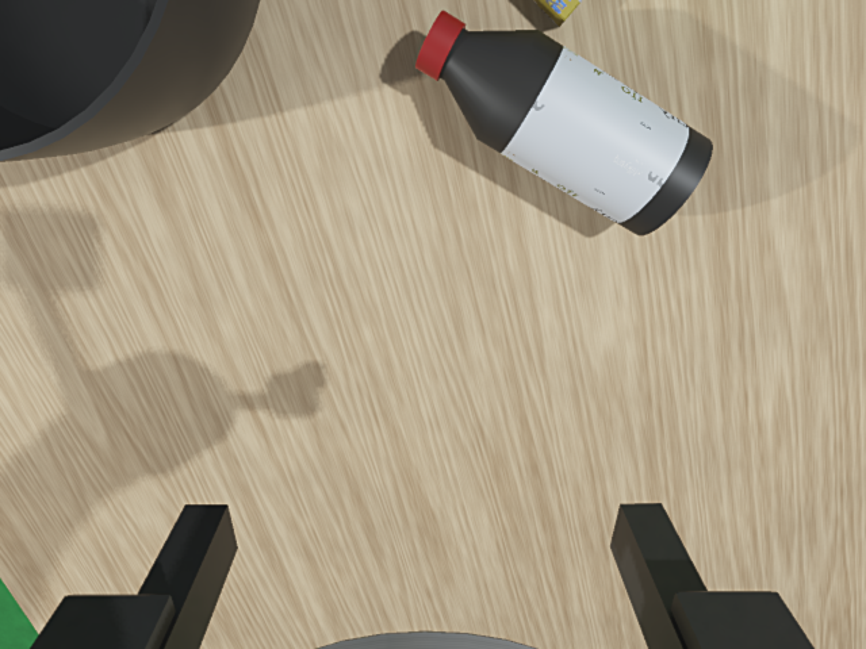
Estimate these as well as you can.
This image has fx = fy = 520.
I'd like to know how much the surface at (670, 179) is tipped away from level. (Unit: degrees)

2 degrees

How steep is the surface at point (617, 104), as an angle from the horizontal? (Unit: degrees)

35 degrees

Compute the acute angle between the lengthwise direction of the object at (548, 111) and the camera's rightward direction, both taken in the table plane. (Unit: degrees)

29 degrees

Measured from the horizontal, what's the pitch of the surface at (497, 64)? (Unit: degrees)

31 degrees

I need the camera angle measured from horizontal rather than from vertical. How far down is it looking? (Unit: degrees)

69 degrees

